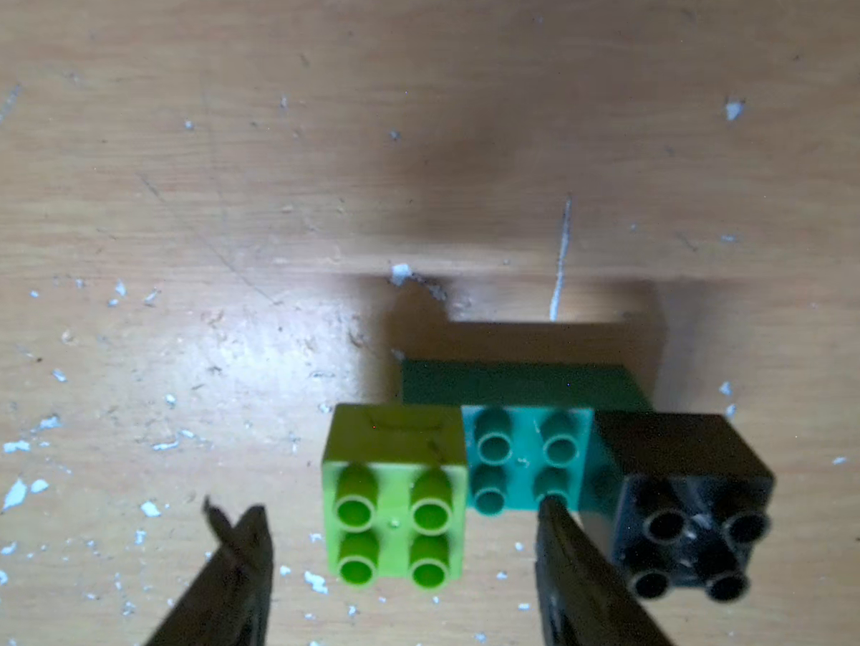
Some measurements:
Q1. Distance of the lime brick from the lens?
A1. 9.7 cm

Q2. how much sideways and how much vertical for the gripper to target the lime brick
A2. 0.0 cm to the right, then 0.4 cm up

